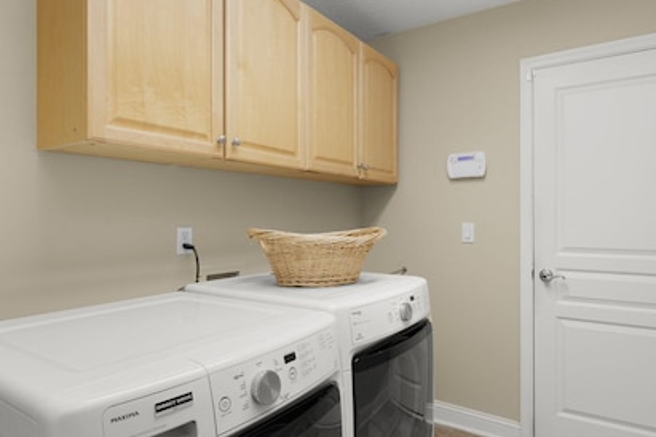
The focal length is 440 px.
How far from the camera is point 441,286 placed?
2.55m

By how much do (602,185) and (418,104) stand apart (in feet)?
3.68

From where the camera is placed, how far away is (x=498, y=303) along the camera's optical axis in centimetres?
234

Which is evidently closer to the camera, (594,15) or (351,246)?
(351,246)

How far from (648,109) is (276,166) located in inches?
68.0

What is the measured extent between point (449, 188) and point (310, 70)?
3.54 ft

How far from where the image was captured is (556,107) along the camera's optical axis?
7.09 ft

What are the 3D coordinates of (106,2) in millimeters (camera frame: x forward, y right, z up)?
(1278, -621, 612)

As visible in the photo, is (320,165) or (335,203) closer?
(320,165)

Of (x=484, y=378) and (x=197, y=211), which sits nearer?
(x=197, y=211)

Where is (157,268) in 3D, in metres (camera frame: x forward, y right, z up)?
(1.78, -0.67, -0.20)

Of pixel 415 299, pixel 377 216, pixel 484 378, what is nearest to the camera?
pixel 415 299

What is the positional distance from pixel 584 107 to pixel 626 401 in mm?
1434

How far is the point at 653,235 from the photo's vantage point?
1.91m

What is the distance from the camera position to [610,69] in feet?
6.61

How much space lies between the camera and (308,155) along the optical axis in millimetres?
1970

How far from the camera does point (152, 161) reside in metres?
1.74

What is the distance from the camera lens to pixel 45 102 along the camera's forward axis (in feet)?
4.63

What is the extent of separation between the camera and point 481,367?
7.88 feet

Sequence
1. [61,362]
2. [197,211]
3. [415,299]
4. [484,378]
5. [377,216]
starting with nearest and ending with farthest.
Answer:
[61,362] < [415,299] < [197,211] < [484,378] < [377,216]

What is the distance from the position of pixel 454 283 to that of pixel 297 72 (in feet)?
4.79

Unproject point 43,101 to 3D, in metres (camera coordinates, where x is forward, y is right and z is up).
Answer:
(1.42, -0.87, 0.36)

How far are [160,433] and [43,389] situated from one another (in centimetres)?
19
